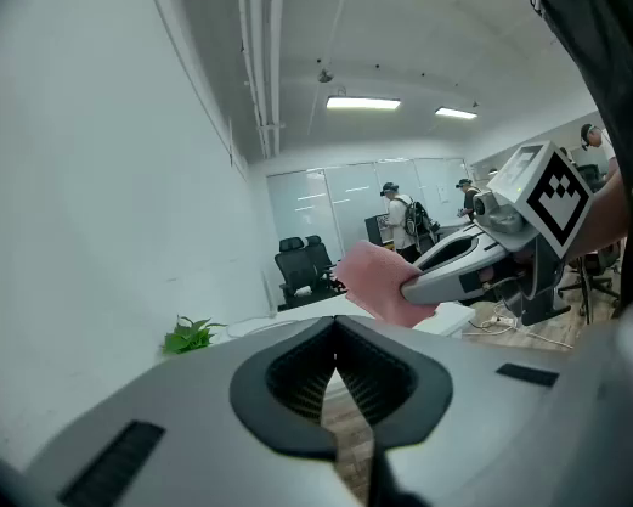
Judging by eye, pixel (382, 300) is 0.19 m from the camera.
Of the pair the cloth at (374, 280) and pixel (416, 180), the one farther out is pixel (416, 180).
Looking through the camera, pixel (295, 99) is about 2.38 m away.
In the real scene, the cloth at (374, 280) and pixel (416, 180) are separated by 4.27 m, point to point.
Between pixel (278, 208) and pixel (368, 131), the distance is 2.51 m.
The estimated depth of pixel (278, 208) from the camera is 3.09 m.
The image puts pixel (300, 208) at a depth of 3.16 m.
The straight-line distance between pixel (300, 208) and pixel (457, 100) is 4.26 m.
